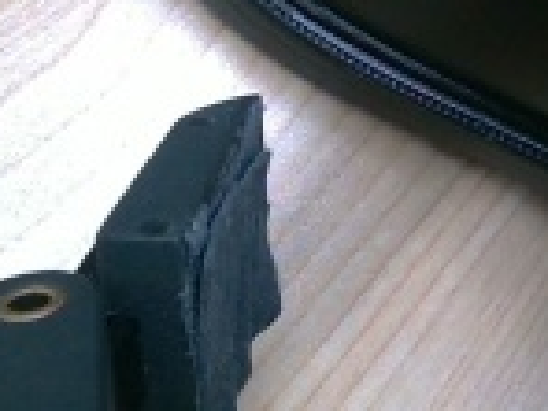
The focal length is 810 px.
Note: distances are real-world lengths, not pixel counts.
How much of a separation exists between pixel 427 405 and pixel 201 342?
0.218 feet

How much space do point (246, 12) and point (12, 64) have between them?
3.9cm

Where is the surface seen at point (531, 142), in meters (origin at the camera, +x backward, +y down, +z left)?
(-0.114, -0.009, -0.038)

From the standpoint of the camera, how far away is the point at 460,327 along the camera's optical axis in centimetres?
13.7

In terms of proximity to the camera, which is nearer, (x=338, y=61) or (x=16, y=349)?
(x=16, y=349)

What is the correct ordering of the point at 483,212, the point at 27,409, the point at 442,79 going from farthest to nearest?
1. the point at 483,212
2. the point at 442,79
3. the point at 27,409

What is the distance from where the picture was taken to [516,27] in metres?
0.10

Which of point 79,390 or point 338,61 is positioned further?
point 338,61

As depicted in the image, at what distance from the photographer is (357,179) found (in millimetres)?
141

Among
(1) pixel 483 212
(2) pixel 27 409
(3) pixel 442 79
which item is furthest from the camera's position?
(1) pixel 483 212

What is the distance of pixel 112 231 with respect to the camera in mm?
76

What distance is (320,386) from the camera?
5.19 inches

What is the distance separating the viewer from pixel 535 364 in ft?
0.45

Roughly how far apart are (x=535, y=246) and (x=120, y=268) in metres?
0.09

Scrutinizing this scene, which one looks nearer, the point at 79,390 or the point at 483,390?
the point at 79,390

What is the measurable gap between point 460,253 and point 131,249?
8.0cm

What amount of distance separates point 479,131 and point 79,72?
6.8cm

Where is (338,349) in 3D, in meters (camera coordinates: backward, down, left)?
(-0.133, 0.023, -0.011)

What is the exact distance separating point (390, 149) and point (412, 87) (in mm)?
22

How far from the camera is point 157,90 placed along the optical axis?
0.14 meters

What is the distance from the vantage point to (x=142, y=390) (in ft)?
0.26

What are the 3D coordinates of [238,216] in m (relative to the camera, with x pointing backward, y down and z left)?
(-0.089, 0.001, 0.003)

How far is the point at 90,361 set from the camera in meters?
0.07
